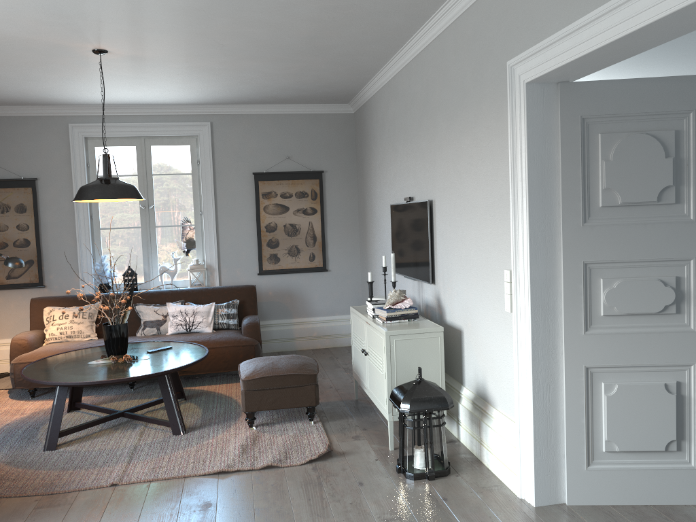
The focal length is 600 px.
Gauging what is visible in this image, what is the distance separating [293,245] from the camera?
6.74m

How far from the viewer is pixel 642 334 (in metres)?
2.91

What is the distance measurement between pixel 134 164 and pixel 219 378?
8.26 ft

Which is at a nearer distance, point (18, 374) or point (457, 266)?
point (457, 266)

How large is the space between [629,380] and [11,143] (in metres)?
6.08

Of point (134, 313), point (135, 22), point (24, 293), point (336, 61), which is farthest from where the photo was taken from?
point (24, 293)

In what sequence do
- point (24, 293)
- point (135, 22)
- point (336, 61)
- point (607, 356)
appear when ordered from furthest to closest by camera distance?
1. point (24, 293)
2. point (336, 61)
3. point (135, 22)
4. point (607, 356)

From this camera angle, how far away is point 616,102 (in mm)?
2843

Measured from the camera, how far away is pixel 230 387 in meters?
5.33

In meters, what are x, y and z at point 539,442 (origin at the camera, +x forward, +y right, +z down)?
(2.97, 0.94, 0.91)

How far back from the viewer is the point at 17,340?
525 centimetres

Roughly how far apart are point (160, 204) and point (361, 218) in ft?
7.21

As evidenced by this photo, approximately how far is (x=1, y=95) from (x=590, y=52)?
5355 mm

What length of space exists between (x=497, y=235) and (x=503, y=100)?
2.34ft

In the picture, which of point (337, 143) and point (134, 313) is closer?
point (134, 313)

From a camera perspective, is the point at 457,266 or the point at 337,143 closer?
the point at 457,266

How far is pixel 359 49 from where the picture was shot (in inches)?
181

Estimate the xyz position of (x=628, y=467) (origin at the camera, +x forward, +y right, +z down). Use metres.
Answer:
(2.95, 1.37, 1.03)

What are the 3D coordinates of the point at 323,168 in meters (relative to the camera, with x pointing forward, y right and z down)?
(6.80, -0.28, -0.99)

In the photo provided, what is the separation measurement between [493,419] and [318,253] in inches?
147

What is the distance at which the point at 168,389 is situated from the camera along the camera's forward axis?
13.8ft

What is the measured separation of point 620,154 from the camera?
2.84m

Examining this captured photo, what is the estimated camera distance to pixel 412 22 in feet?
13.1
